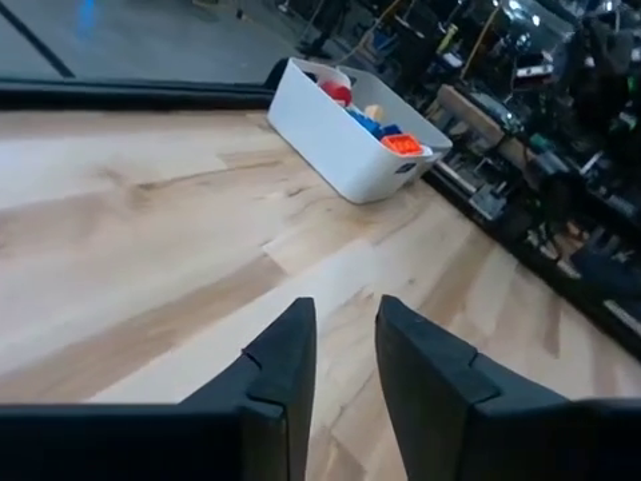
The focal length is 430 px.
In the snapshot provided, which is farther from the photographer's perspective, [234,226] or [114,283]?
[234,226]

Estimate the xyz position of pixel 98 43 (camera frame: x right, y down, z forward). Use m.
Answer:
(-1.216, -1.076, 2.305)

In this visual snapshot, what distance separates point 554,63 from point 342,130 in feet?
0.95

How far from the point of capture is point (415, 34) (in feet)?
13.30

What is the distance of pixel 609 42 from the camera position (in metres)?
0.50

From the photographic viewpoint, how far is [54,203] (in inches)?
10.87

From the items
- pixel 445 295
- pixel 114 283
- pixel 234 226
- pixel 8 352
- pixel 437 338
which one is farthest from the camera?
pixel 445 295

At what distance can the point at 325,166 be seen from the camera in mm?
529

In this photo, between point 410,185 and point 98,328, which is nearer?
point 98,328

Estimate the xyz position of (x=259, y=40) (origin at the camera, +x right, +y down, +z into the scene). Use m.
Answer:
(-0.588, -1.918, 4.140)

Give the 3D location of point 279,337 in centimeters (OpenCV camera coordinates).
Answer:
(-0.8, 1.8, 8.1)

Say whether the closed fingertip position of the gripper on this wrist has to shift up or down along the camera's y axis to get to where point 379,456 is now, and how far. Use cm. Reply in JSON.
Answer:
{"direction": "down", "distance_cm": 11.8}

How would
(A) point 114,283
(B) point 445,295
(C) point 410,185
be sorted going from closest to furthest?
(A) point 114,283 → (B) point 445,295 → (C) point 410,185

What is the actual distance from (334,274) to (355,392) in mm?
121

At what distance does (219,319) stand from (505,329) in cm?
36.5

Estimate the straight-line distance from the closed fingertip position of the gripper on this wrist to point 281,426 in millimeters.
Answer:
59

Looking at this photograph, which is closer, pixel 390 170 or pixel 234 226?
pixel 234 226

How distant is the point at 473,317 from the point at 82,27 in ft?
8.92

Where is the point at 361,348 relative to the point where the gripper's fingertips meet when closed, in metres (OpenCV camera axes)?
(0.026, 0.065, 0.234)

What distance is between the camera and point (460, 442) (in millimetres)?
62

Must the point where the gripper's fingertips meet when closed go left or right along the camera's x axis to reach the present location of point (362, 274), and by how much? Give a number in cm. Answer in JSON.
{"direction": "right", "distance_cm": 3.5}

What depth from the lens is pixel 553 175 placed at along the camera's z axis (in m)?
0.66

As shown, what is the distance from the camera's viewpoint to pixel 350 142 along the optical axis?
50.1cm

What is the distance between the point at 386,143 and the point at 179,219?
0.27m

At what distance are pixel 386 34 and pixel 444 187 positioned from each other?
3994 millimetres

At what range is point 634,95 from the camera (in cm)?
53.0

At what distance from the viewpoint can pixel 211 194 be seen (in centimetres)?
38.4
